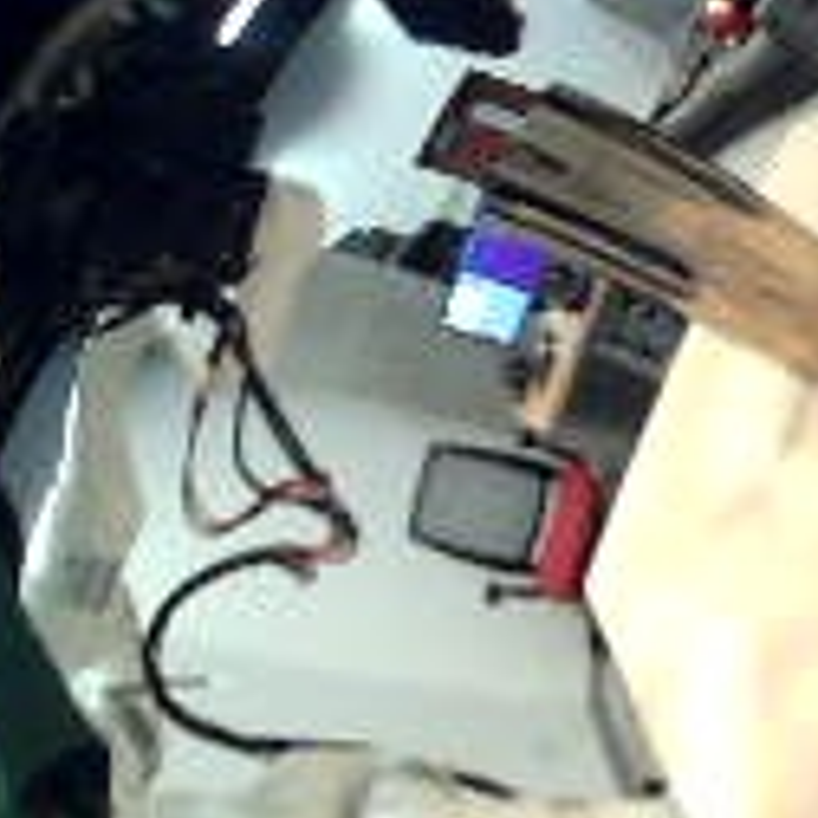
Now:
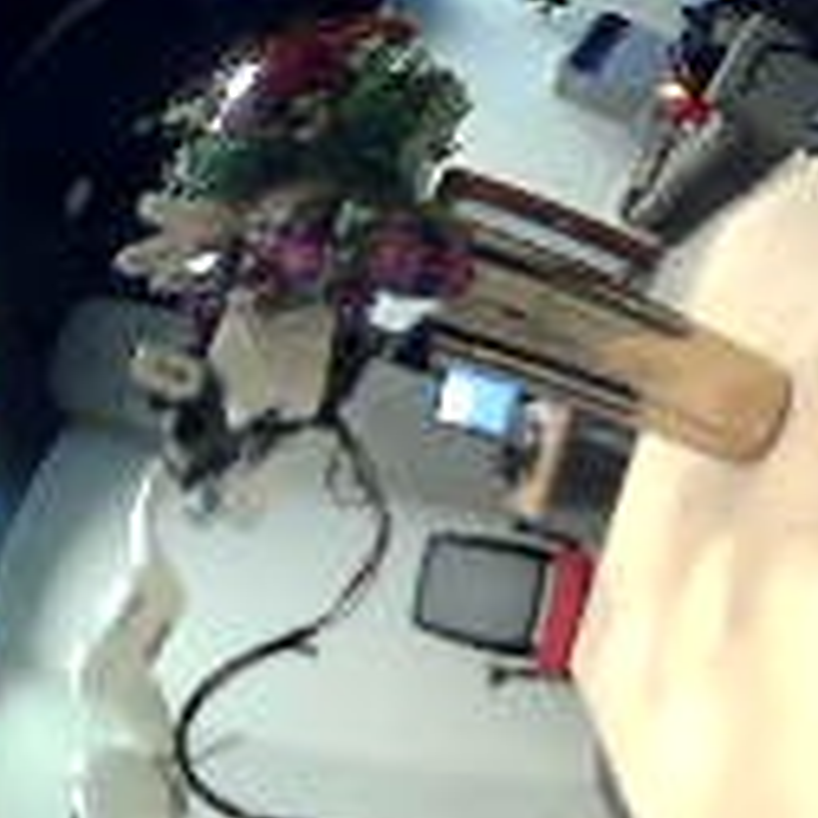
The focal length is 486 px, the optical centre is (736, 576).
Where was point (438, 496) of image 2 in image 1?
[440, 404]
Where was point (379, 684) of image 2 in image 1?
[371, 597]
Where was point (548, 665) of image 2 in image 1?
[551, 584]
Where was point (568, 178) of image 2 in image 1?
[595, 83]
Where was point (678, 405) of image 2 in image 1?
[768, 301]
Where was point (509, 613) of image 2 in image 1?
[510, 529]
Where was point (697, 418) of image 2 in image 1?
[787, 319]
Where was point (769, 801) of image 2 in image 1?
out of view
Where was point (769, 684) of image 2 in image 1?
out of view
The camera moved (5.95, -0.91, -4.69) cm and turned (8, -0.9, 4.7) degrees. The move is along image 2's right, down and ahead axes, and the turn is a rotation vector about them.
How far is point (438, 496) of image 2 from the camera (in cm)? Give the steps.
Same point in image 1: (440, 404)
Lens distortion: too large to triangulate
Depth ≈ 238.0 cm
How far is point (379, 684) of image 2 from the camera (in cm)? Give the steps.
Same point in image 1: (371, 597)
Lens distortion: too large to triangulate
Depth ≈ 189.7 cm
